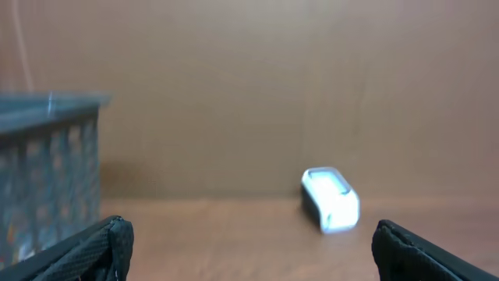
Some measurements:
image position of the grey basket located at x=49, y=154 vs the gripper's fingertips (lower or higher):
higher
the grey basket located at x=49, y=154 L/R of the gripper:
left
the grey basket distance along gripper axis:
17.1cm
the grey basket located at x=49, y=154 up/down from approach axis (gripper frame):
down 6.4cm
